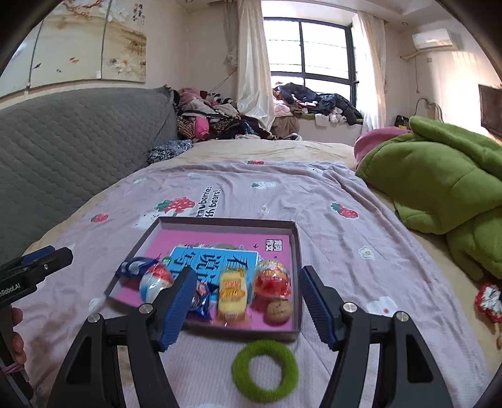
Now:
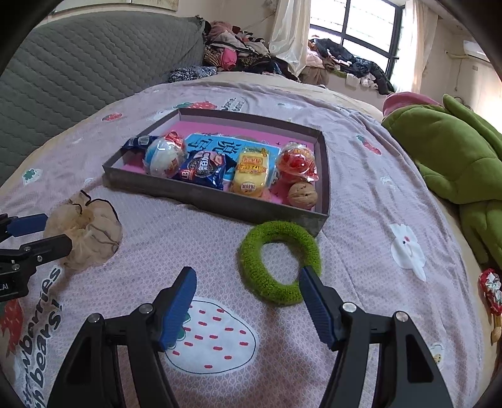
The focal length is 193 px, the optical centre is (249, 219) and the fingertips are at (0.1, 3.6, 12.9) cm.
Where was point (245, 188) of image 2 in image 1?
[228, 317]
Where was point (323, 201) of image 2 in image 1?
[298, 311]
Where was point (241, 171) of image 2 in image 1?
[223, 300]
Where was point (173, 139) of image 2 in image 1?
[160, 275]
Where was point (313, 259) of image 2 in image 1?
[291, 370]
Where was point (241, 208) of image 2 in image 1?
[228, 332]
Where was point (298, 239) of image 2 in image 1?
[278, 355]
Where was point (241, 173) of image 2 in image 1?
[223, 302]
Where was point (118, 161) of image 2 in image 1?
[115, 285]
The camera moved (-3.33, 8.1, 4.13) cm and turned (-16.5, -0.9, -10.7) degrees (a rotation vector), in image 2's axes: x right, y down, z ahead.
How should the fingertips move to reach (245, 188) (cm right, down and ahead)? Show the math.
Same point in image 1: (228, 317)
Lens distortion: too large to triangulate
Depth by eye ≈ 20.0 cm
Right of the camera = (x − centre x) × depth / focal length = (245 − 249) × 20.0 / 193 = -0.4 cm
Down from the camera = (y − centre y) × depth / focal length = (188 − 219) × 20.0 / 193 = -3.2 cm
Offset = (right, down, depth) − fingertips = (-0.4, -3.2, 20.0) − (0.1, 3.6, 12.9) = (-0.5, -6.8, 7.1) cm
Would closing now pinch that exact spot? no
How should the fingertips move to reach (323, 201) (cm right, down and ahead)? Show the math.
Same point in image 1: (298, 311)
Lens distortion: too large to triangulate
Depth by eye ≈ 20.8 cm
Right of the camera ≈ 8.4 cm
Down from the camera ≈ -2.0 cm
Offset = (right, down, depth) − fingertips = (8.4, -2.0, 20.8) − (0.1, 3.6, 12.9) = (8.3, -5.6, 7.9) cm
Would closing now pinch that exact spot? no
